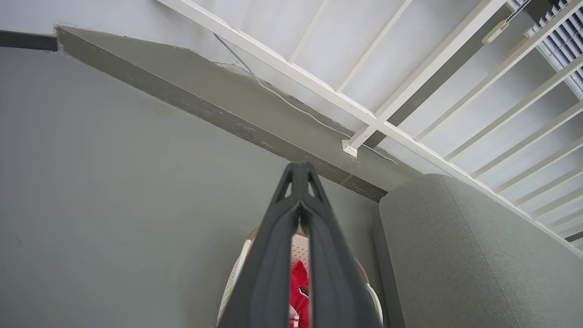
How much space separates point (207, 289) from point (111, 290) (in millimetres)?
160

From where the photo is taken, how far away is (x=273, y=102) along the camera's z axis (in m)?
0.879

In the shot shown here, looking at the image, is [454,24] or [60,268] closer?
[60,268]

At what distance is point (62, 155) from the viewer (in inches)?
17.60

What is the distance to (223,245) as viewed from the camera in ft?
1.657

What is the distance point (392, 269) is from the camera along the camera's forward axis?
1.878 ft

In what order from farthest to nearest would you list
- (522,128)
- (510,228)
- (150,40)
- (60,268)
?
(522,128) → (150,40) → (510,228) → (60,268)

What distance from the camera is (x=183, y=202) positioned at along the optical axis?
521mm

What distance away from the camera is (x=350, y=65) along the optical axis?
945 millimetres

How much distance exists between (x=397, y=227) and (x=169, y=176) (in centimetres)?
61.8

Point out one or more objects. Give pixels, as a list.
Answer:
- laundry basket [237,273]

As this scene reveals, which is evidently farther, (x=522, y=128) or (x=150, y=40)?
(x=522, y=128)

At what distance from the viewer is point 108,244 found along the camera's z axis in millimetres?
397

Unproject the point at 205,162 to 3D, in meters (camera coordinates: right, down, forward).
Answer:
(-0.238, 0.018, 0.621)

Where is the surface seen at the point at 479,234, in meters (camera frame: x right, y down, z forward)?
(0.414, 0.172, 0.470)

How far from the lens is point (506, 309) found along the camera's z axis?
0.363 m

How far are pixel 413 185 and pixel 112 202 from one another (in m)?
0.749

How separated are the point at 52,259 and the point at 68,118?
33.1 cm
